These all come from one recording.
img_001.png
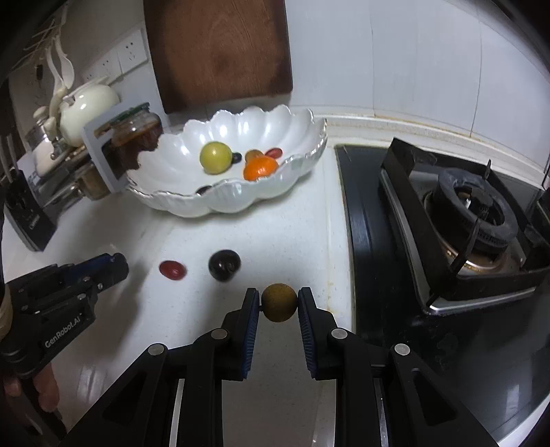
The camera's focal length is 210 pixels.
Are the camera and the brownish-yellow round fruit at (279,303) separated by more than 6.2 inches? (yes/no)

No.

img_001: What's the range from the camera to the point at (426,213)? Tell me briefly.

5.7 inches.

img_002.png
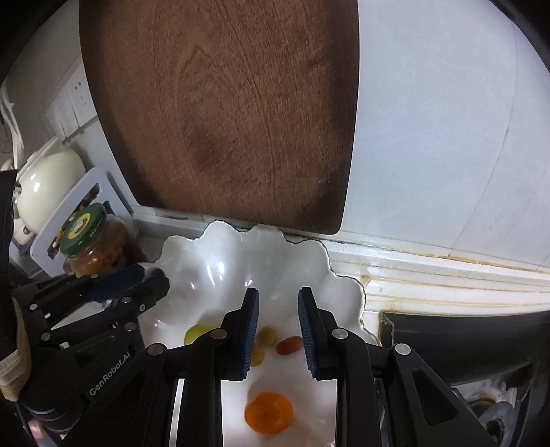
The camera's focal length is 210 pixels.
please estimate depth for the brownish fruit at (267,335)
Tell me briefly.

That's 8.6 inches.

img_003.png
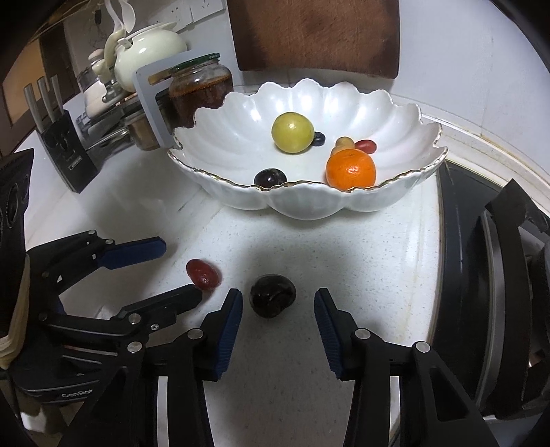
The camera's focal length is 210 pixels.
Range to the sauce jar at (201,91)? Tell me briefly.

9.2 inches.

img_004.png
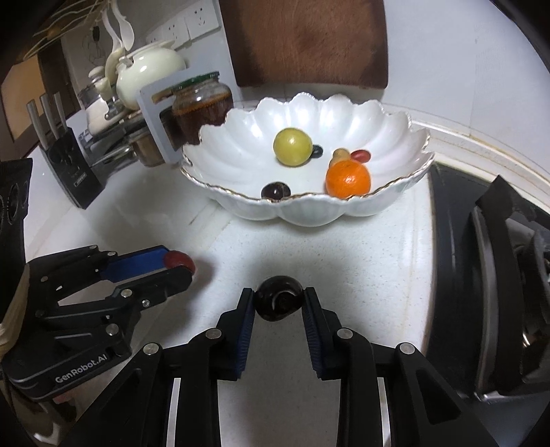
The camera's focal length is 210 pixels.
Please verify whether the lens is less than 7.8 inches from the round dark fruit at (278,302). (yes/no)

Yes.

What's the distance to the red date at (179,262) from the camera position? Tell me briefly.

Somewhere near 5.4 inches.

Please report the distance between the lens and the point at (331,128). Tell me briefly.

Depth: 11.8 inches.

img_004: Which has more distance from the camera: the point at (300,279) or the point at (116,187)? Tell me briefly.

The point at (116,187) is more distant.

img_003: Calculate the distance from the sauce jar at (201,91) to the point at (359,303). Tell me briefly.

Around 12.4 inches, point to point.

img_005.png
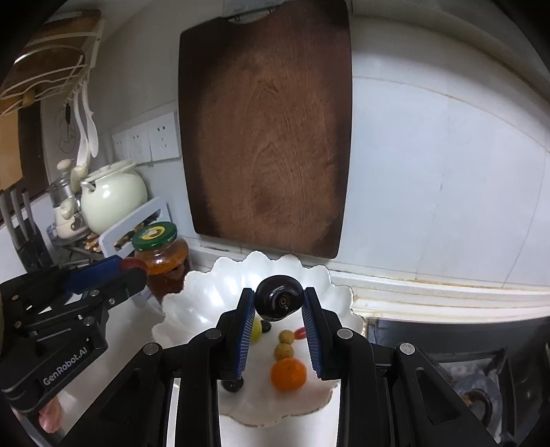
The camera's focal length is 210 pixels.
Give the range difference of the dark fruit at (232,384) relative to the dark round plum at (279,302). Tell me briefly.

It's 3.8 inches farther away.

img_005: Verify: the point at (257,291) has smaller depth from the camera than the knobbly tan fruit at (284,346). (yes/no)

Yes.

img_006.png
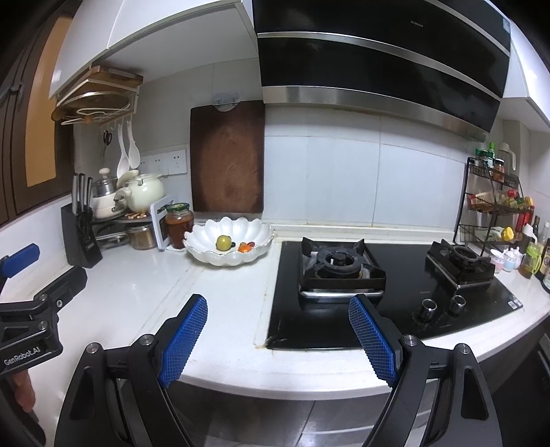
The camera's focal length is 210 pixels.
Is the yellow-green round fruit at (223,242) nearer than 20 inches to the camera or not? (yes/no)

No.

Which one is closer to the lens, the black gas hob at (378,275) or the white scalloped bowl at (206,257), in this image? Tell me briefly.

It looks like the black gas hob is nearer.

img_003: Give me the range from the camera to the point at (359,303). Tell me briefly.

The depth is 5.2 inches.

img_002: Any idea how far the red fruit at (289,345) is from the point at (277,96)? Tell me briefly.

8.5 inches or so.

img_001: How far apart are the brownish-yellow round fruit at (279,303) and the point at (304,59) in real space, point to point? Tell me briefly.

I get 15.2 inches.

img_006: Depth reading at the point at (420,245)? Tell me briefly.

Depth: 27.2 inches.

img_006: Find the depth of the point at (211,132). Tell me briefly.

Around 25.2 inches.

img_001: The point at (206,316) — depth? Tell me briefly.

Depth: 6.4 inches.

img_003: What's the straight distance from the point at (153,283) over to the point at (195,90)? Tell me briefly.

Roughly 10.1 inches.

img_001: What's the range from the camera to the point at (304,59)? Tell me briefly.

Somewhere near 10.8 inches.

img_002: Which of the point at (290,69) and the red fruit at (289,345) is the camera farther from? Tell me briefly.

That would be the red fruit at (289,345).

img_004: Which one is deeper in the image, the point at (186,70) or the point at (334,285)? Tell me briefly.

The point at (186,70) is the farther one.

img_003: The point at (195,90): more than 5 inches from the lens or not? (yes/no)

Yes.

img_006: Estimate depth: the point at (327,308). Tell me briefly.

Around 16.6 inches.

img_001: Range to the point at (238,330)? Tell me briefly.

3.1 inches, roughly.

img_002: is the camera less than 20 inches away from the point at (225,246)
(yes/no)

Yes.

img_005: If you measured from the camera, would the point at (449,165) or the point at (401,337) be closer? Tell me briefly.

Closer: the point at (449,165)

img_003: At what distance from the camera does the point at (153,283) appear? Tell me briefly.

Looks like 6.4 inches.

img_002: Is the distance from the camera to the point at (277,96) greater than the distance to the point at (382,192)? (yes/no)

No.

